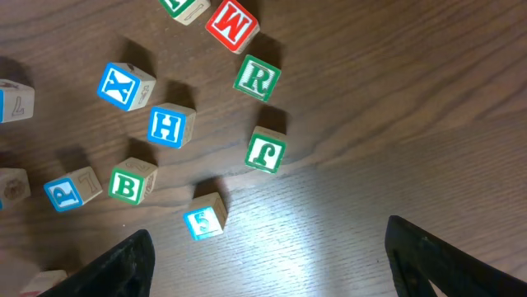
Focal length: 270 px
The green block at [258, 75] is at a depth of 21.1 cm.
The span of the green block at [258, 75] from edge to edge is 3.1 cm.
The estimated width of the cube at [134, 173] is 4.1 cm.
